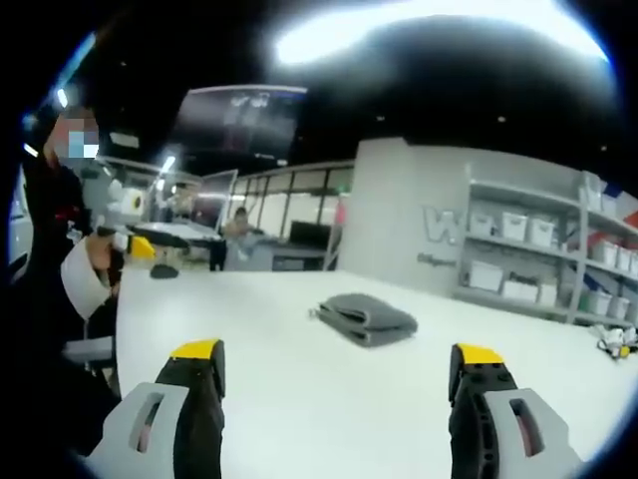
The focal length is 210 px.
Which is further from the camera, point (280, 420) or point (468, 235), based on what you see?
point (468, 235)

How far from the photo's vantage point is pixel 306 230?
4.01 m

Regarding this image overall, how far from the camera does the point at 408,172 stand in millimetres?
2702

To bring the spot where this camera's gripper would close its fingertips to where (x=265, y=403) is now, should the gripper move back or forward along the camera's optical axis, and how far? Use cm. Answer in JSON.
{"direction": "forward", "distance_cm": 5.5}

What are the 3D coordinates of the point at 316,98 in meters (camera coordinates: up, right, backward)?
(2.064, -0.224, -2.364)

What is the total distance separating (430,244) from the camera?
8.434 ft

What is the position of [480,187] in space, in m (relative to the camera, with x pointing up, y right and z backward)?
(0.649, 1.556, -1.761)

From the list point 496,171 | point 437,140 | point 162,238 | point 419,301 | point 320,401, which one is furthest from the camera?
point 437,140

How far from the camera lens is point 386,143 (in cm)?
284.8

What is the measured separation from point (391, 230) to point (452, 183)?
109.1 centimetres

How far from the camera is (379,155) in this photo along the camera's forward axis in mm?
2900

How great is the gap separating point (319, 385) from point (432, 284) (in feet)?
8.65

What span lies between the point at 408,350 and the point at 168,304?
506mm

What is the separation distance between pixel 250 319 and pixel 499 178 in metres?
3.09

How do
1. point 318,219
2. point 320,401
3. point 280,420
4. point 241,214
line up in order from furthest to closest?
point 318,219 > point 241,214 > point 320,401 > point 280,420

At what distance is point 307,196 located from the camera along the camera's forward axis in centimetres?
444.8

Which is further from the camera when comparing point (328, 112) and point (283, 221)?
point (283, 221)

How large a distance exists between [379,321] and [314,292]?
36.6cm

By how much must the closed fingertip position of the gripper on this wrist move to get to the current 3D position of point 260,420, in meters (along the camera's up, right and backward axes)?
(-0.120, -0.085, -0.026)

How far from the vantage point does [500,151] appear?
198.1cm

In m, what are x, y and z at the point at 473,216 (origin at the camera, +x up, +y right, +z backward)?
(0.350, 1.496, -1.887)

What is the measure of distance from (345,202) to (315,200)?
134.7 cm

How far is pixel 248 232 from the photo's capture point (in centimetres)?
274.5

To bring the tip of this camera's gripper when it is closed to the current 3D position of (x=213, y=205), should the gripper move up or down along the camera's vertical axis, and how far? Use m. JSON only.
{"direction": "up", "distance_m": 0.218}

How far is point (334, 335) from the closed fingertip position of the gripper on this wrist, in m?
0.30

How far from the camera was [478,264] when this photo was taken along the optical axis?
1.87 m

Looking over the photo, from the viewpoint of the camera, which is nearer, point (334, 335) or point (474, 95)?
point (334, 335)
